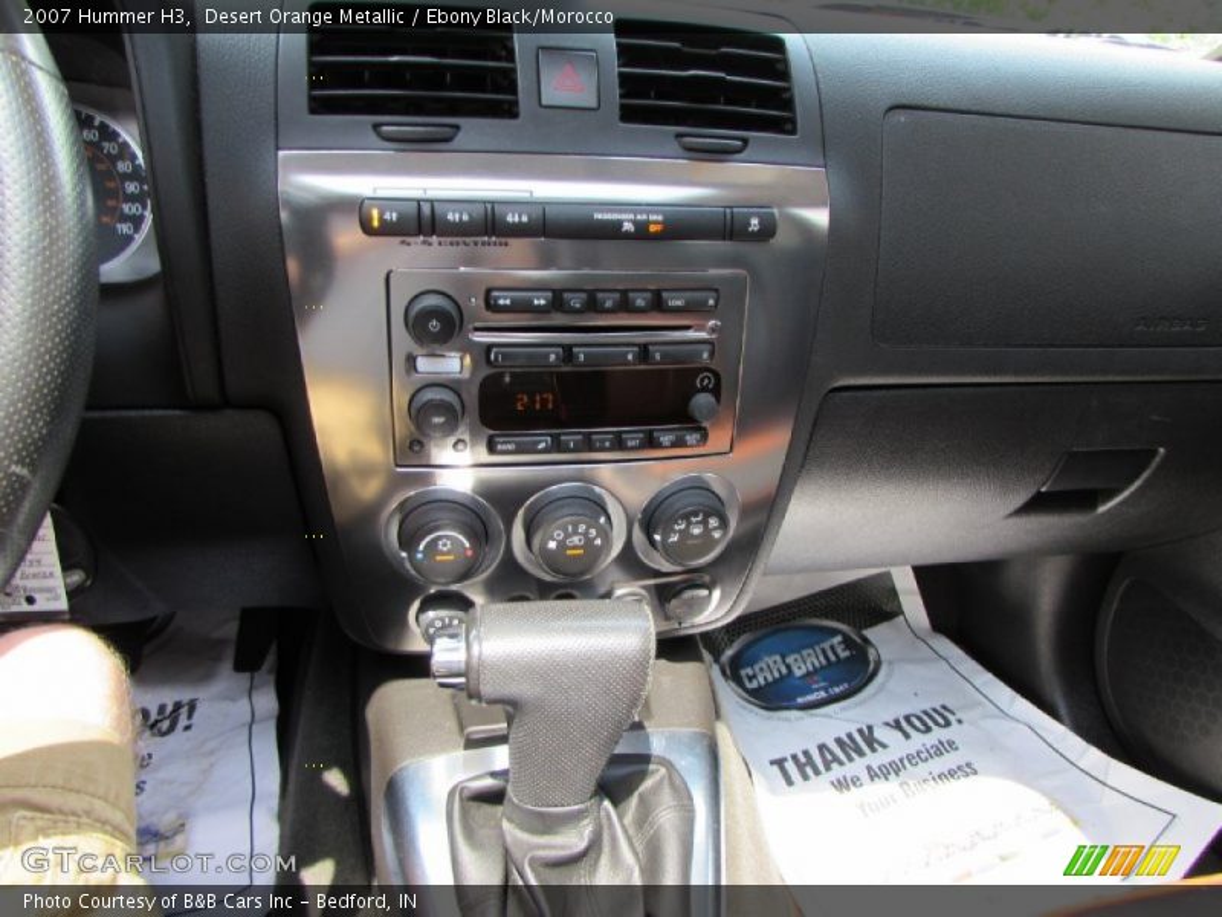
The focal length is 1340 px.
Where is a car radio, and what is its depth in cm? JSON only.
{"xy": [564, 366], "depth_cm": 72.7}
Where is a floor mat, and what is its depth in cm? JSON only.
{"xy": [206, 758], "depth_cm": 90.4}
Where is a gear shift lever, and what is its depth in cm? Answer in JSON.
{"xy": [555, 686], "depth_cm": 67.4}
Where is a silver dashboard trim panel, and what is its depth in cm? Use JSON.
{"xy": [367, 347], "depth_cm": 70.2}
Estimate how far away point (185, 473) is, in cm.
76.6
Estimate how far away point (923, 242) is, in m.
0.771
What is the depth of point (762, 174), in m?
0.723
